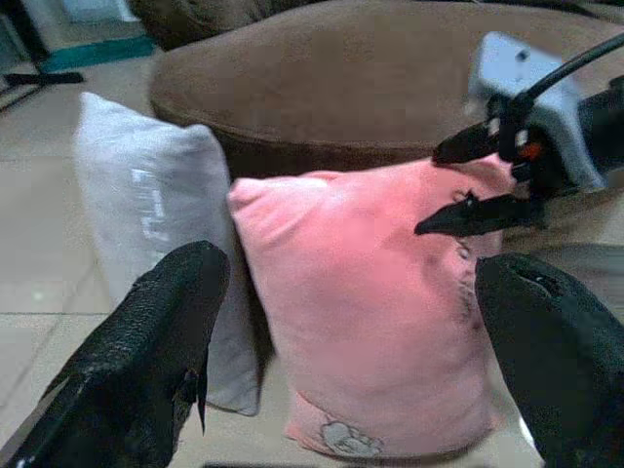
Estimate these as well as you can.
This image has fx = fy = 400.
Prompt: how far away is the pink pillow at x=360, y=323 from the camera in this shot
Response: 38 centimetres.

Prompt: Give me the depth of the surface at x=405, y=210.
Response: 34 centimetres.

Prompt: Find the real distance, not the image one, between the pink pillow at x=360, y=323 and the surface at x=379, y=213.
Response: 11 centimetres.

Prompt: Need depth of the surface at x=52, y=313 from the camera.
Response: 75 centimetres.

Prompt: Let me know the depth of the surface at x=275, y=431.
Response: 56 centimetres.

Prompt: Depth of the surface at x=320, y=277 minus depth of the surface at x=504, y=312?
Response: 28 centimetres.

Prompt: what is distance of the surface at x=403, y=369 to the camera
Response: 39 centimetres.

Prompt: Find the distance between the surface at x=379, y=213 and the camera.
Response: 35 centimetres.

